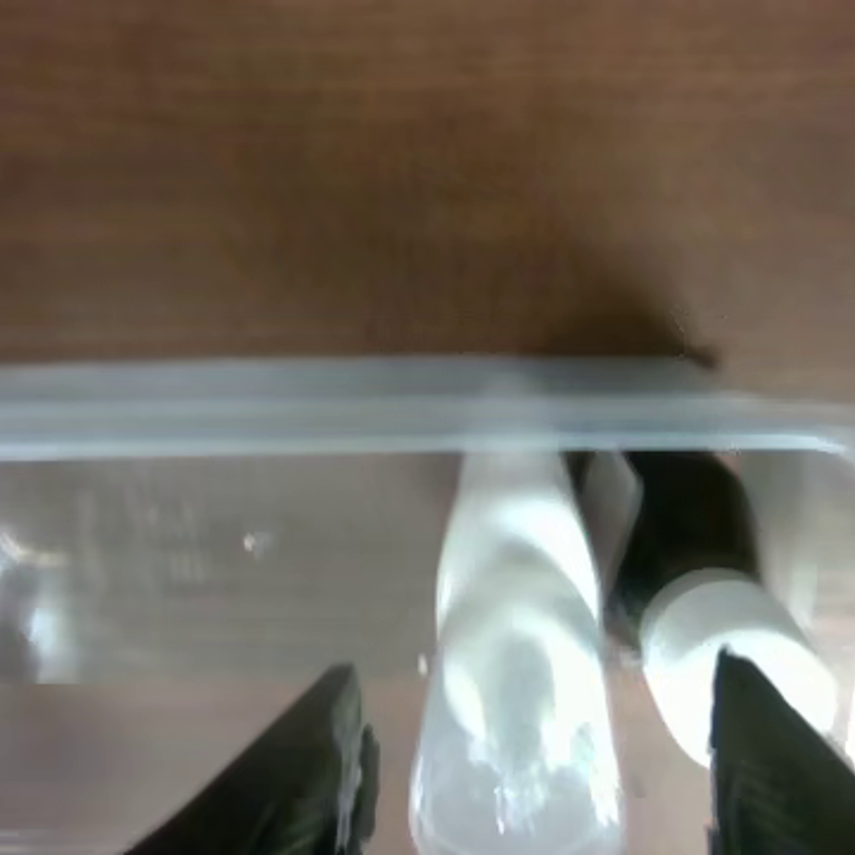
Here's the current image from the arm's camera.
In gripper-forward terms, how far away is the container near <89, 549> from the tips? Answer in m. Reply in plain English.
Roughly 0.143 m.
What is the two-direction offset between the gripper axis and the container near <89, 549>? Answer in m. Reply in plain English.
Move 0.140 m left and 0.073 m down.
